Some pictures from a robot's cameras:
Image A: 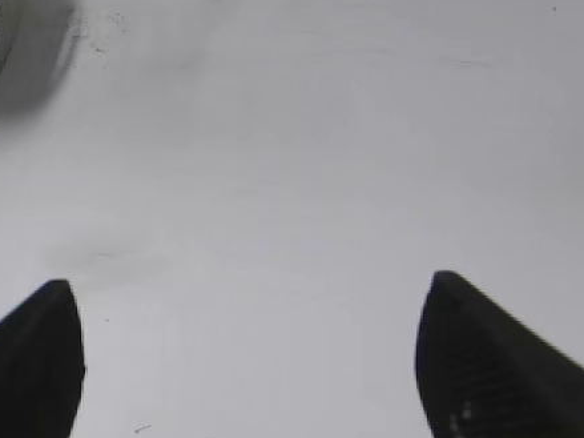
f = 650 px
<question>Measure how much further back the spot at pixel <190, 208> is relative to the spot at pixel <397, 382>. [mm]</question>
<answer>47</answer>
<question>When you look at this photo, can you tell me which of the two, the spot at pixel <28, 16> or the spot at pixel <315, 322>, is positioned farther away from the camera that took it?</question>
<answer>spot at pixel <28, 16></answer>
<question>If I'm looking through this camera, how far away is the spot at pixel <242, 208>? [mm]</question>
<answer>361</answer>
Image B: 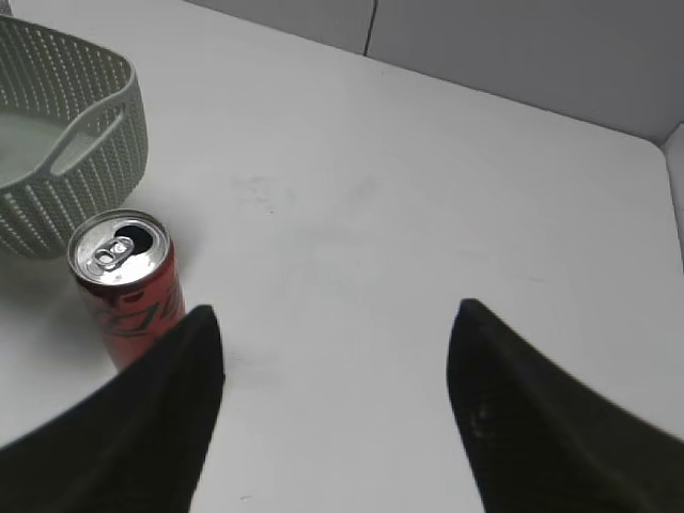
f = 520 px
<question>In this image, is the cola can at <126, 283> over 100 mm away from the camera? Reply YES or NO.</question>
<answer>YES</answer>
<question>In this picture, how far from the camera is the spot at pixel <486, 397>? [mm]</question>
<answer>100</answer>
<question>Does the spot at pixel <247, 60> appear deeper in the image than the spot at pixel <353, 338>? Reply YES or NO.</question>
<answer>YES</answer>
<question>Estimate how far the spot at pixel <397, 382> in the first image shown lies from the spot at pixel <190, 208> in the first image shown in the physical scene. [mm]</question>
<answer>141</answer>
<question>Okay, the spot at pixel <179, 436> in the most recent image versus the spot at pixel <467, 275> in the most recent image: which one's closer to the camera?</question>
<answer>spot at pixel <179, 436> in the most recent image</answer>
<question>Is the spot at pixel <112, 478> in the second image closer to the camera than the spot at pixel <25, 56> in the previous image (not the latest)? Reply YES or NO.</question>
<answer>YES</answer>
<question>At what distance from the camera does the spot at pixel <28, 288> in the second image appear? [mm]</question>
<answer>419</answer>
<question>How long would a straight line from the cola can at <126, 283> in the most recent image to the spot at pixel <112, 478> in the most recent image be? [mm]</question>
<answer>221</answer>
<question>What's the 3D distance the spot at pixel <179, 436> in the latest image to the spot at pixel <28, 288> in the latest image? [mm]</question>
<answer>395</answer>
